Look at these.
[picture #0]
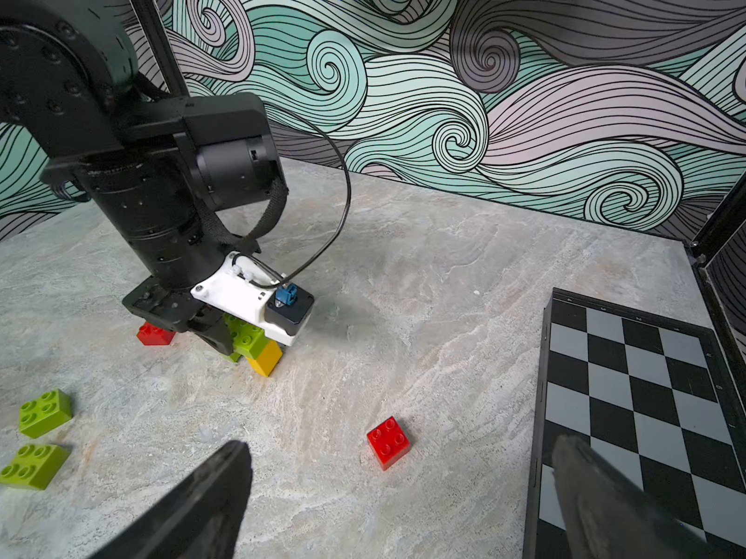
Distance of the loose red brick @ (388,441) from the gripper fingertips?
About 23.1 cm
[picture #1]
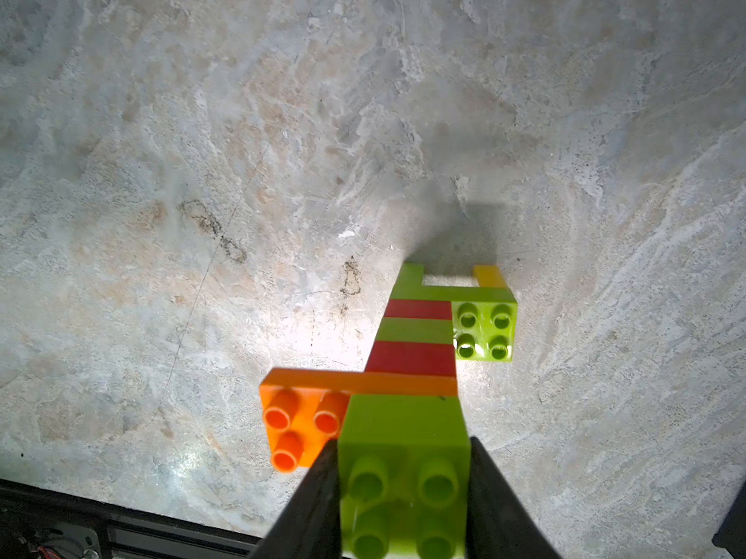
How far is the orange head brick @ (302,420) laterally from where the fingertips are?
2.9 cm left
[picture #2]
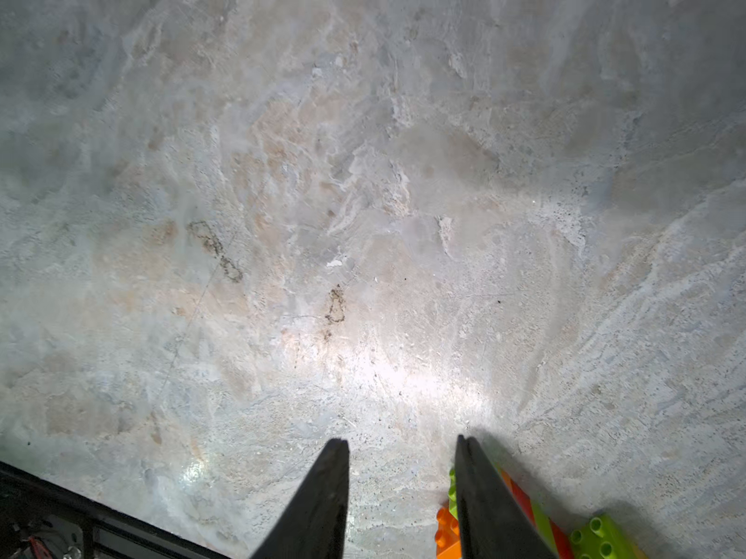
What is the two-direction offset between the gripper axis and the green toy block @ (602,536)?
13.8 cm right / 15.3 cm down
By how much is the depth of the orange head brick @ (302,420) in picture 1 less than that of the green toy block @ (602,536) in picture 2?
11.6 cm
